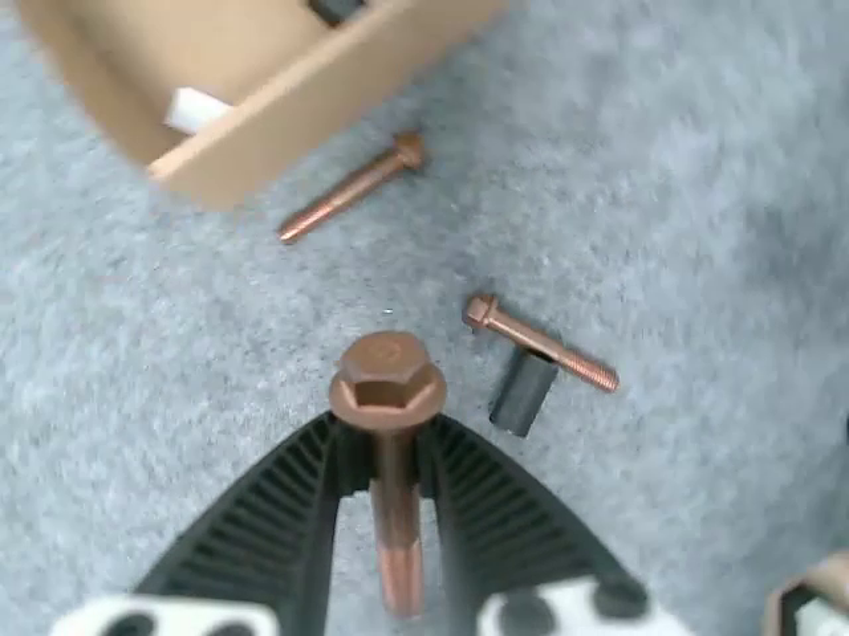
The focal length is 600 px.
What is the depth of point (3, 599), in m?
0.27
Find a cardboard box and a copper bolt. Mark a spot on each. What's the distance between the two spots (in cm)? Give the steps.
Cardboard box: pixel (299, 78), depth: about 20.2 cm
Copper bolt: pixel (482, 310), depth: about 25.6 cm
Offset in the image plane: about 10.2 cm
Depth offset = 25.6 - 20.2 = 5.4 cm
Distance = sqrt(offset in the image plane^2 + depth offset^2) = sqrt(10.2^2 + 5.4^2) = 11.5 cm
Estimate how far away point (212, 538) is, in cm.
8.5
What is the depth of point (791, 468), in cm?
27.1
